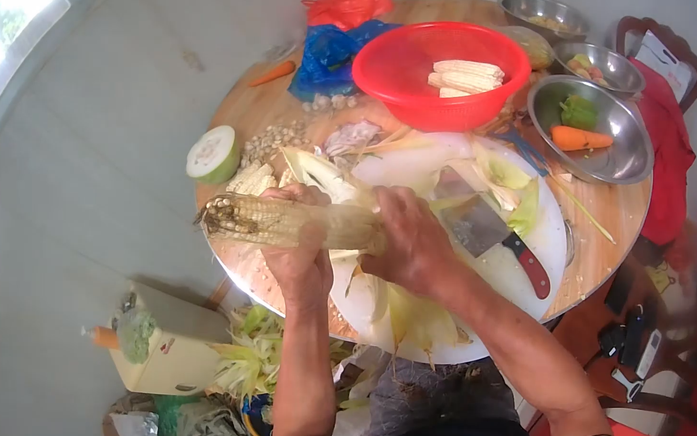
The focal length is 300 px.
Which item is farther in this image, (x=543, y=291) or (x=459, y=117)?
(x=459, y=117)

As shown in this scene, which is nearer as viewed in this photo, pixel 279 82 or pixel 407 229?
pixel 407 229

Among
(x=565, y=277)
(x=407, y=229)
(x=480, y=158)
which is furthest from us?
(x=480, y=158)

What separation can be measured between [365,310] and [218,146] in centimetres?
50.7

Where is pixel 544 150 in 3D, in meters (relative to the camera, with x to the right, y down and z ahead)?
(0.391, -0.144, 0.485)

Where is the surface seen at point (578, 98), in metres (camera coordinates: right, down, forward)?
(0.480, -0.265, 0.440)

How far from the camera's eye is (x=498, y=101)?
484 mm

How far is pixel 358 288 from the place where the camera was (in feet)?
1.540

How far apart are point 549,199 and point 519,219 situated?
0.073m

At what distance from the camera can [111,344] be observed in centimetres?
66.9

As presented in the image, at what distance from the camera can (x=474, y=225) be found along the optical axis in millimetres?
437

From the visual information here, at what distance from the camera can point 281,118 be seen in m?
0.753

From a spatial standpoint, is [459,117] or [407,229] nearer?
[407,229]

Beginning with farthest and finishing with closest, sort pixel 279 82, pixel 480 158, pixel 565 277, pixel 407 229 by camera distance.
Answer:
pixel 279 82
pixel 480 158
pixel 565 277
pixel 407 229

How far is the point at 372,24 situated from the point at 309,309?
32.37 inches

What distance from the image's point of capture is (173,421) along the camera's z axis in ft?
2.681

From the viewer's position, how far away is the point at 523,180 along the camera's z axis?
44.6cm

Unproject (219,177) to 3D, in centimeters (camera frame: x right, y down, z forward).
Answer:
(-29.7, -9.6, 62.9)

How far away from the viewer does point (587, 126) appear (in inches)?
18.11

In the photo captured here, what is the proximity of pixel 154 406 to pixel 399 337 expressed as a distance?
1.234 meters

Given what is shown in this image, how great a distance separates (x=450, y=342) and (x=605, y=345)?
0.575m

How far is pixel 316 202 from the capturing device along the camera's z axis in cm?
30.4

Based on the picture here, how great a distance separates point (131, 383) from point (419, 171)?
111.1 centimetres
